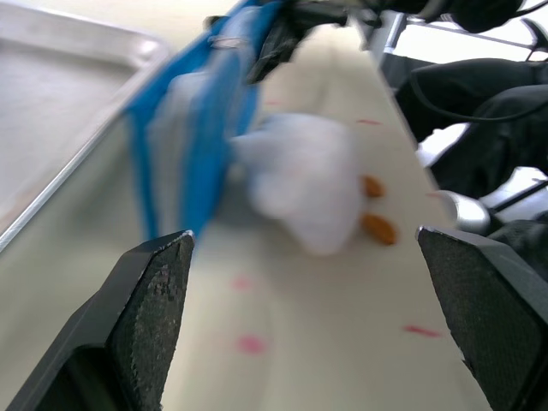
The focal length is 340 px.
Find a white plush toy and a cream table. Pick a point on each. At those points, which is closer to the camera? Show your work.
White plush toy: at (312, 190), depth: about 16.8 cm
Cream table: at (300, 342), depth: about 14.8 cm
Depths: 14.8 < 16.8
Closer to the camera: cream table
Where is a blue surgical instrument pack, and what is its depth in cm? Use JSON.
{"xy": [201, 116], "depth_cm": 12.5}
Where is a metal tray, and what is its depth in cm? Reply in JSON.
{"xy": [61, 94], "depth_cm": 24.7}
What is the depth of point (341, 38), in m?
0.46
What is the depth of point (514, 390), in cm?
6.3
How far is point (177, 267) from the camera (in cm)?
8.8
